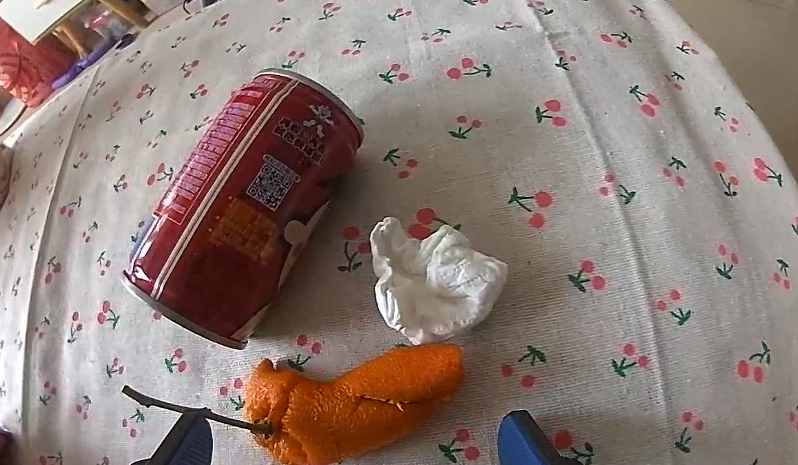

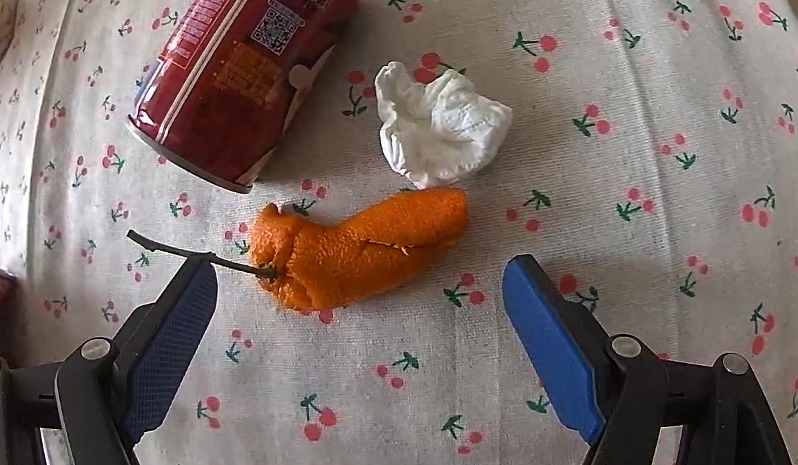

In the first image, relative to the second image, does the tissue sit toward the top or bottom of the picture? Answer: bottom
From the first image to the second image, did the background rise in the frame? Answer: yes
